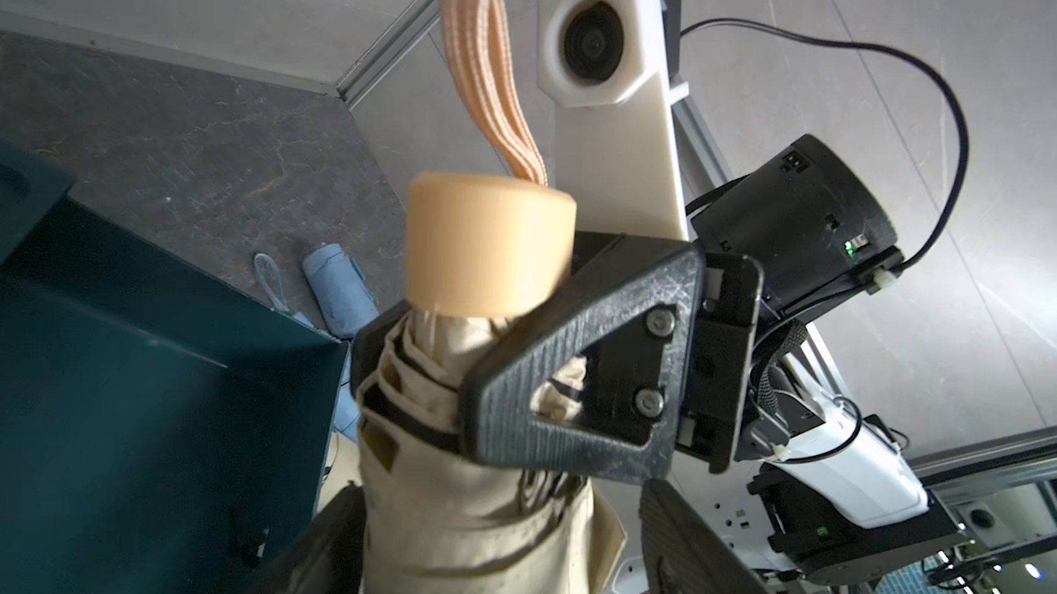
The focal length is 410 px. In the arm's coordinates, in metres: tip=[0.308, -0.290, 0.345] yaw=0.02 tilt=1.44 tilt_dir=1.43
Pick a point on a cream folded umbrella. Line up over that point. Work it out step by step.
Cream folded umbrella: at (476, 548)
Spot straight below the gripper: (504, 509)
Error right in the image ≈ -0.017 m
Error up in the image ≈ -0.015 m
Image right, in the arm's axes = (cos(yaw), sin(yaw)) = (cos(0.02), sin(0.02)) = (1.000, 0.020)
Image up, in the arm's axes = (-sin(yaw), cos(yaw)) = (-0.020, 1.000)
Move = error right · image right + error up · image up = -0.017 · (1.000, 0.020) + (-0.015) · (-0.020, 1.000) = (-0.017, -0.015) m
New position = tip + move = (0.308, -0.290) + (-0.017, -0.015) = (0.291, -0.305) m
Length of the move = √((-0.017)² + (-0.015)²) = 0.023 m
Already lined up (within 0.02 m)? 0.023 ≥ 0.02, so no
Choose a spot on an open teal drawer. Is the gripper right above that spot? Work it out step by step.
Open teal drawer: at (113, 435)
Spot straight below the gripper: (504, 509)
Error right in the image ≈ -0.063 m
Error up in the image ≈ 0.057 m
Image right, in the arm's axes = (cos(yaw), sin(yaw)) = (cos(0.02), sin(0.02)) = (1.000, 0.020)
Image up, in the arm's axes = (-sin(yaw), cos(yaw)) = (-0.020, 1.000)
Move = error right · image right + error up · image up = -0.063 · (1.000, 0.020) + 0.057 · (-0.020, 1.000) = (-0.064, 0.056) m
New position = tip + move = (0.308, -0.290) + (-0.064, 0.056) = (0.244, -0.234) m
Length of the move = √((-0.064)² + 0.056²) = 0.085 m
Lined up (within 0.02 m)? 0.085 ≥ 0.02, so no
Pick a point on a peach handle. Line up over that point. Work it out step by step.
Peach handle: at (487, 248)
Spot straight below the gripper: (504, 509)
Error right in the image ≈ -0.048 m
Error up in the image ≈ 0.015 m
Image right, in the arm's axes = (cos(yaw), sin(yaw)) = (cos(0.02), sin(0.02)) = (1.000, 0.020)
Image up, in the arm's axes = (-sin(yaw), cos(yaw)) = (-0.020, 1.000)
Move = error right · image right + error up · image up = -0.048 · (1.000, 0.020) + 0.015 · (-0.020, 1.000) = (-0.048, 0.014) m
New position = tip + move = (0.308, -0.290) + (-0.048, 0.014) = (0.260, -0.276) m
Length of the move = √((-0.048)² + 0.014²) = 0.050 m
Already lined up (within 0.02 m)? 0.050 ≥ 0.02, so no
